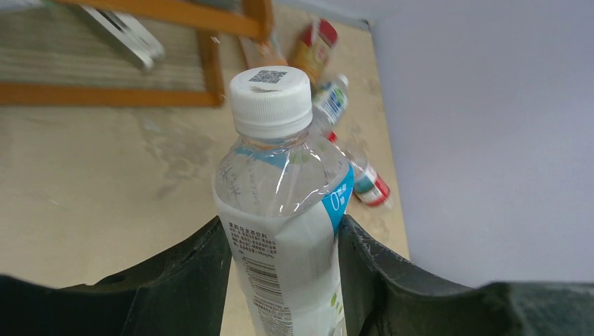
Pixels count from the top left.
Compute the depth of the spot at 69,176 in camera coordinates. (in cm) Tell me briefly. Approximately 34 cm.
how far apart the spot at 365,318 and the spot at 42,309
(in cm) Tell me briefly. Best guess: 8 cm.
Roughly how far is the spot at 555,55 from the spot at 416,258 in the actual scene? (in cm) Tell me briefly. Estimated: 54 cm.
